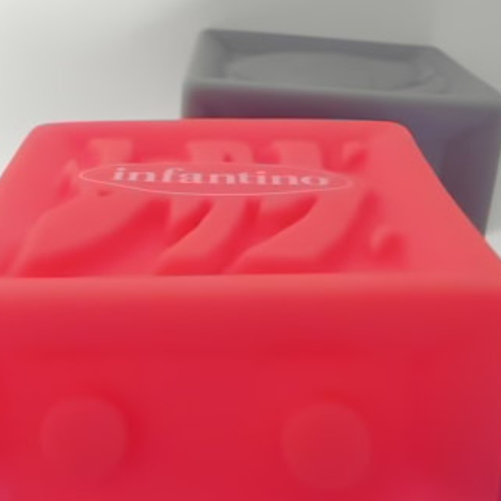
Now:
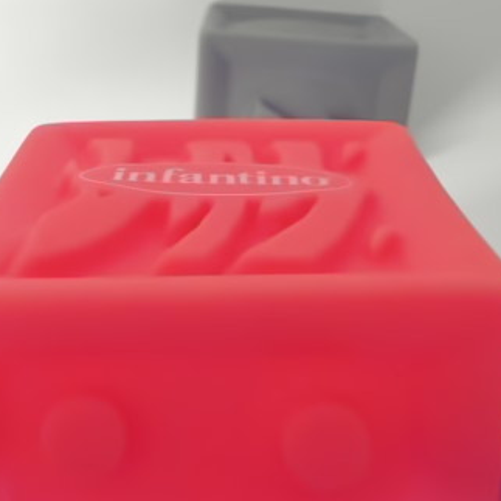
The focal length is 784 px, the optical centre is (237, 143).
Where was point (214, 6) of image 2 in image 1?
[209, 34]
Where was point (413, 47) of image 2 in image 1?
[500, 104]
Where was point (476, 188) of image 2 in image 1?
out of view
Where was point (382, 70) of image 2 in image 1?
[454, 140]
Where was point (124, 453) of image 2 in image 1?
moved
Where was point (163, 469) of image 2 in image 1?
moved
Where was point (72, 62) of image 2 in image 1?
[15, 108]
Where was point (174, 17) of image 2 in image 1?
[152, 48]
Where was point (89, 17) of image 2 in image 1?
[37, 48]
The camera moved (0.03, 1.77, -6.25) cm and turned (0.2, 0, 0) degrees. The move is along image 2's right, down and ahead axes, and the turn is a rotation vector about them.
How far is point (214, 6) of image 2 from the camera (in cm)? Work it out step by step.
Same point in image 1: (209, 34)
Lens distortion: small
Corrected for the turn = (209, 34) rotated by (-0.2, 0, 0) degrees = (209, 37)
Disparity in y = 37 − 6 = 31 px
Pixels from centre = 37 − 143 = -106 px
Depth = (focal length × move down − pixels from centre × move ahead) ÷ disparity = (784 × 1.77 − (-106) × (-6.25)) ÷ 31 = (1387.68 − 662.5) ÷ 31 = 725.18 ÷ 31 = 23.4 cm
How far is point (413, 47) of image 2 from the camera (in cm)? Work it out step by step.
Same point in image 1: (500, 104)
Lens distortion: small
Corrected for the turn = (500, 104) rotated by (-0.2, 0, 0) degrees = (500, 107)
Disparity in x = 500 − 413 = 87 px
Pixels from centre = 500 − 237 = 263 px
Depth = (focal length × move right − pixels from centre × move ahead) ÷ disparity = (784 × 0.03 − 263 × (-6.25)) ÷ 87 = (23.52 − (-1643.75)) ÷ 87 = 1667.27 ÷ 87 = 19.2 cm
